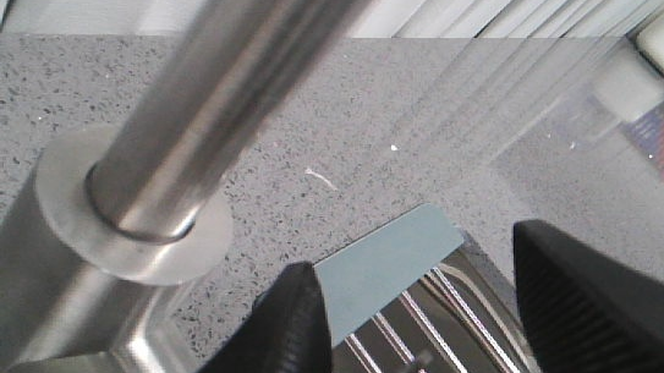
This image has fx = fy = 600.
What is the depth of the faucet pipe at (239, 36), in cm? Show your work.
Real size ≈ 2.2 cm
Edges: (202, 7), (296, 82)
Size in the image = √((296 − 202)² + (82 − 7)²) = 120 px
Depth = focal length × real size ÷ size in the image = 600 × 2.2 ÷ 120 = 11.0 cm
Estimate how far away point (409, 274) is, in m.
0.338
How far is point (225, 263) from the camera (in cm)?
25.6
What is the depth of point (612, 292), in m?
0.089
